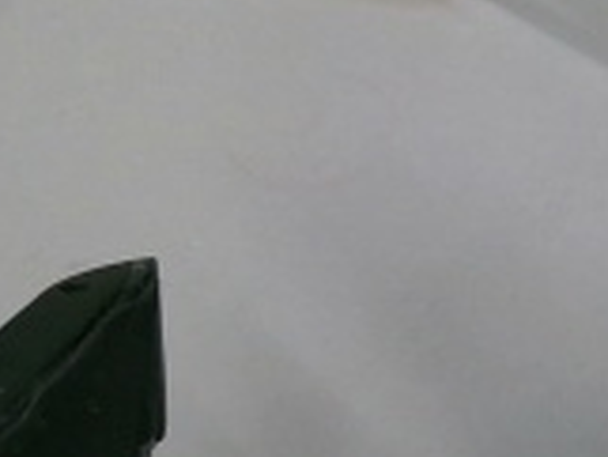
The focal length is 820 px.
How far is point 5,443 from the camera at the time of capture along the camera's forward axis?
6.4cm

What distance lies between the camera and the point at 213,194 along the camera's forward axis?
179 millimetres

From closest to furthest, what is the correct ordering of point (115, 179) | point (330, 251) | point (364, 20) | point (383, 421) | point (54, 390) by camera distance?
1. point (54, 390)
2. point (383, 421)
3. point (330, 251)
4. point (115, 179)
5. point (364, 20)

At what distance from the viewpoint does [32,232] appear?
0.583 ft

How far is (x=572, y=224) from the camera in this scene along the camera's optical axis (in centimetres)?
16.2

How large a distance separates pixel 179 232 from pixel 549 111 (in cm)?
8.7

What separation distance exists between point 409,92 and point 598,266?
0.06 m

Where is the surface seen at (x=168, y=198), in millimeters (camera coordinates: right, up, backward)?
(-28, 6, -179)

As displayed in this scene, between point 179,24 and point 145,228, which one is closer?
point 145,228

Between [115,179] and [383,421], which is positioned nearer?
[383,421]

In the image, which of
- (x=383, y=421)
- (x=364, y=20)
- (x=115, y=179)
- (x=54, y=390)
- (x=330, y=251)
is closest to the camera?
(x=54, y=390)

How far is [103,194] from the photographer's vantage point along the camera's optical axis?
183 mm

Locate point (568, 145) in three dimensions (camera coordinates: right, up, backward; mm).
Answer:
(59, 18, -177)

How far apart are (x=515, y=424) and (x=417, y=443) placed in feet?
0.06

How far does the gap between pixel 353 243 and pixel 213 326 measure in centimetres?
3.2

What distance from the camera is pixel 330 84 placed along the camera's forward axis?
0.20m

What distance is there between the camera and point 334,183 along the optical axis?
0.581ft

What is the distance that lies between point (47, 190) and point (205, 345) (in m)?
0.06

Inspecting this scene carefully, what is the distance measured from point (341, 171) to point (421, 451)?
0.07 m

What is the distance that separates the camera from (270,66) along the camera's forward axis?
0.672 ft

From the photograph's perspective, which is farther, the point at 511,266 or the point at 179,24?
the point at 179,24

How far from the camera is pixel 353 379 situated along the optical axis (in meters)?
0.14

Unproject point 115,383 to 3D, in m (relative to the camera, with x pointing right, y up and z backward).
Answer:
(-0.018, -0.015, -0.082)
